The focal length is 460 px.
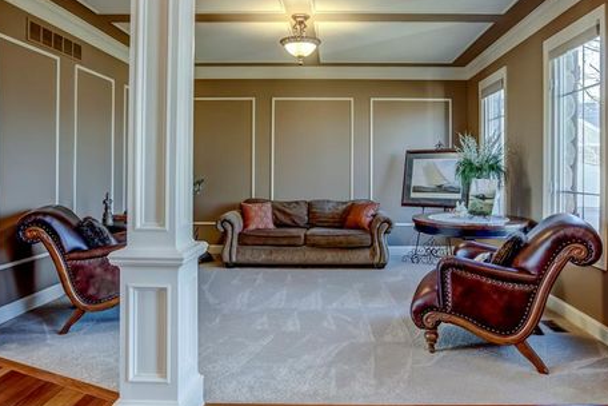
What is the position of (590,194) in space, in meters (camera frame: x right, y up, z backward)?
(2.33, 0.07, -3.59)

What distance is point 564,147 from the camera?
397cm

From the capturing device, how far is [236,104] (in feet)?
22.8

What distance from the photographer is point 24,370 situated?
121 inches

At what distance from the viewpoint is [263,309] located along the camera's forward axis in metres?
4.24

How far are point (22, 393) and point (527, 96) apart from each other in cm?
479

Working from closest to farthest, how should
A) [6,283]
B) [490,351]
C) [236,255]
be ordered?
1. [490,351]
2. [6,283]
3. [236,255]

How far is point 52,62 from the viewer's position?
452cm

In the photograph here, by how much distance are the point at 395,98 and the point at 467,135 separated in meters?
1.24

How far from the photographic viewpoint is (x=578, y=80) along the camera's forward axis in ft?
12.1

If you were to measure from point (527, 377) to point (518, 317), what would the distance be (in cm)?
35

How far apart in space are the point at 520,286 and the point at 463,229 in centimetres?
107

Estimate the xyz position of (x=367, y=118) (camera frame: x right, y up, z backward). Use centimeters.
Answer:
(96, 128, -681)

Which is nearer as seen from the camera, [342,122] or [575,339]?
[575,339]

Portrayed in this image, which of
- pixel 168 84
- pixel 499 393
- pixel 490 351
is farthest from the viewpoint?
pixel 490 351

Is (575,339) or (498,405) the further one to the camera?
(575,339)

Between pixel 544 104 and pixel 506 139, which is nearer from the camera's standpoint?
pixel 544 104

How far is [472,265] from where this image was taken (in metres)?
2.94

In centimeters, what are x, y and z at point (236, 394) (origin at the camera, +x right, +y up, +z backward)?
(-37, -105, -265)

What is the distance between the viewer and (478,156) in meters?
4.93

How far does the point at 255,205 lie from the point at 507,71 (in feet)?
12.1

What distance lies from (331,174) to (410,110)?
1.53 m

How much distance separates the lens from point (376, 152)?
6827 mm
